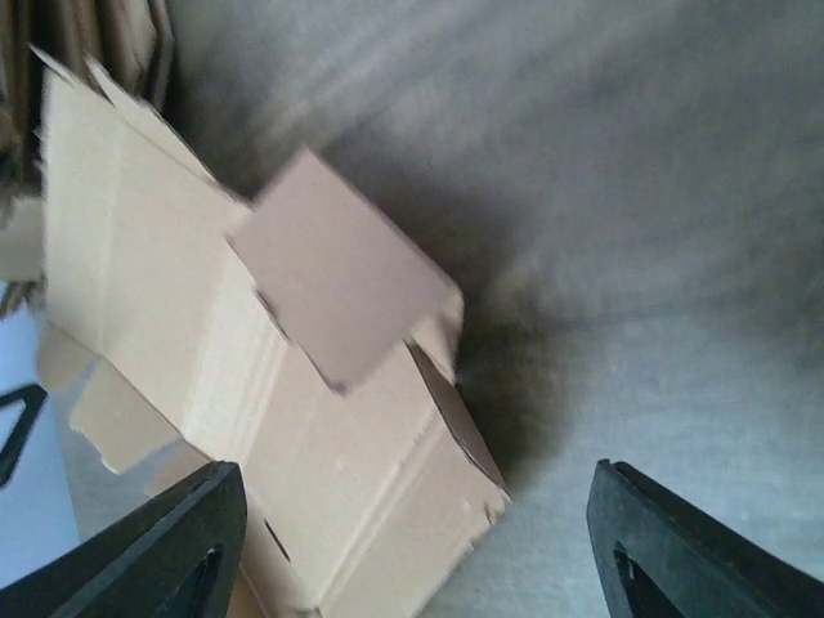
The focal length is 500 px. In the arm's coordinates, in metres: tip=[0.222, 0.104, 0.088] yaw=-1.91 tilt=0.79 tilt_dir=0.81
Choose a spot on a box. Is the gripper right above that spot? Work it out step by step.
Box: at (358, 443)
Going straight down, the gripper lands at: (598, 393)
Offset right in the image ~ -0.112 m
Offset up in the image ~ -0.049 m
Image right, in the arm's axes = (cos(yaw), sin(yaw)) = (cos(-1.91), sin(-1.91)) = (-0.333, -0.943)
Image up, in the arm's axes = (-sin(yaw), cos(yaw)) = (0.943, -0.333)
Move = offset right * image right + offset up * image up = -0.112 * (-0.333, -0.943) + (-0.049) * (0.943, -0.333) = (-0.009, 0.122) m
Goal = tip + move = (0.222, 0.104) + (-0.009, 0.122) = (0.213, 0.226) m
Length of the move = sqrt((-0.009)**2 + 0.122**2) = 0.122 m
Lined up (within 0.02 m)? 0.122 >= 0.02, so no
